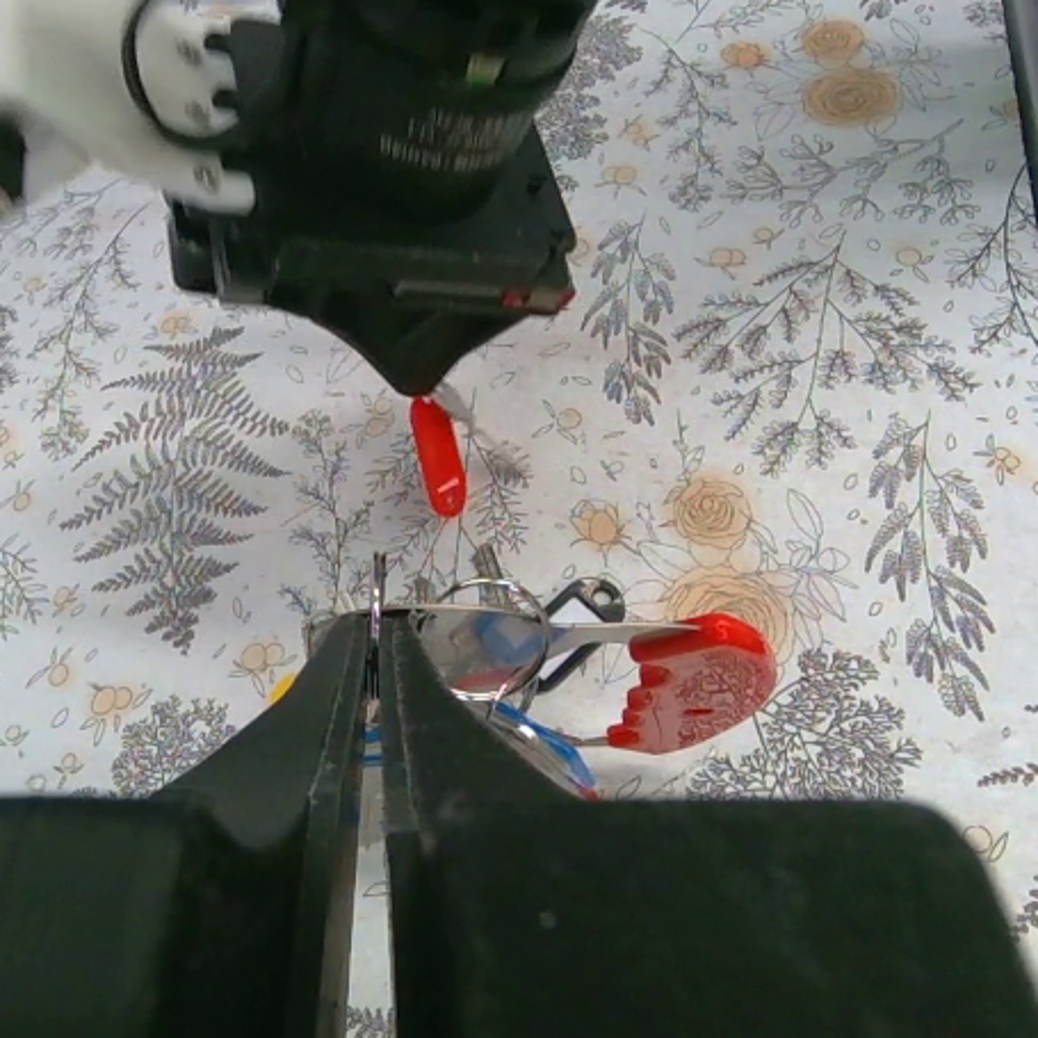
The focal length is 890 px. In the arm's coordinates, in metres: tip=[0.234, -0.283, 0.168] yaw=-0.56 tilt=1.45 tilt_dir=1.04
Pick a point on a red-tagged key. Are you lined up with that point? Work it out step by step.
Red-tagged key: pixel (439, 452)
Going straight down, the gripper lands at: (490, 837)
Offset right in the image ≈ -0.006 m
Offset up in the image ≈ 0.127 m
Image right, in the arm's axes = (cos(yaw), sin(yaw)) = (cos(-0.56), sin(-0.56)) = (0.847, -0.531)
Image up, in the arm's axes = (-sin(yaw), cos(yaw)) = (0.531, 0.847)
Move = offset right × image right + offset up × image up = -0.006 × (0.847, -0.531) + 0.127 × (0.531, 0.847) = (0.062, 0.111) m
Goal = tip + move = (0.234, -0.283) + (0.062, 0.111) = (0.296, -0.172) m
Length of the move = √(0.062² + 0.111²) = 0.127 m
Lined up (within 0.02 m)? 0.127 ≥ 0.02, so no
